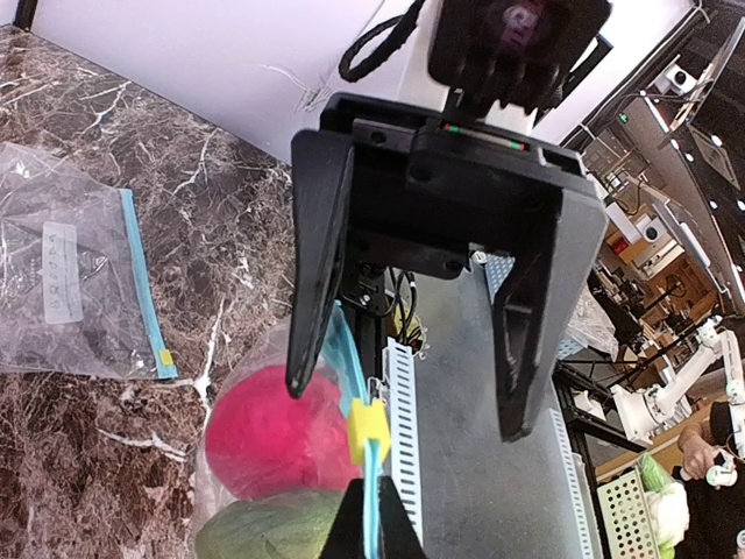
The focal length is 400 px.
- the red fruit at column 274, row 431 separation from fingertips (mm): 66
- the yellow slider at column 369, row 431 approach depth from the gripper tips (mm): 8
- vertical fingertip jog to the yellow slider at column 369, row 431 in wrist frame (mm; positive means up): +15
